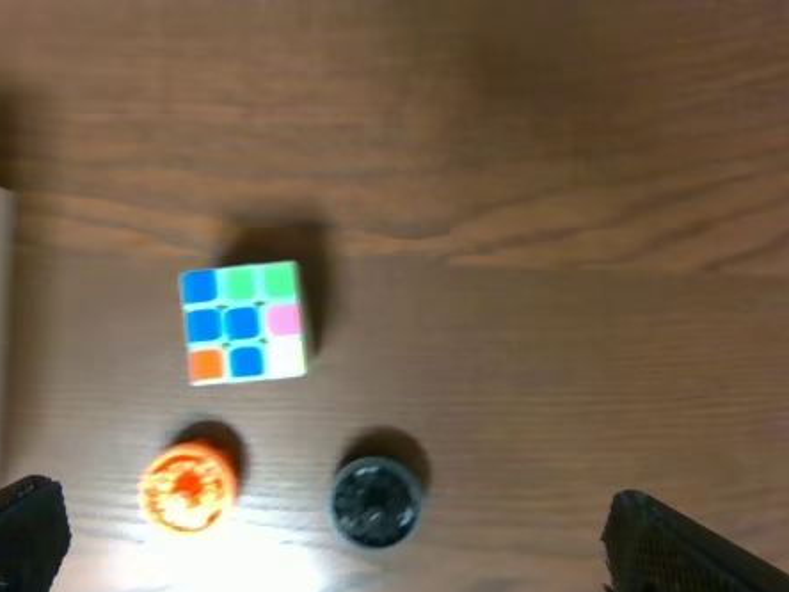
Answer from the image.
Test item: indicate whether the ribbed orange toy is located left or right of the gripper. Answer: left
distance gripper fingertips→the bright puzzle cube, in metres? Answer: 0.193
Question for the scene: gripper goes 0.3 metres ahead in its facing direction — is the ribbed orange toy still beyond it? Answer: no
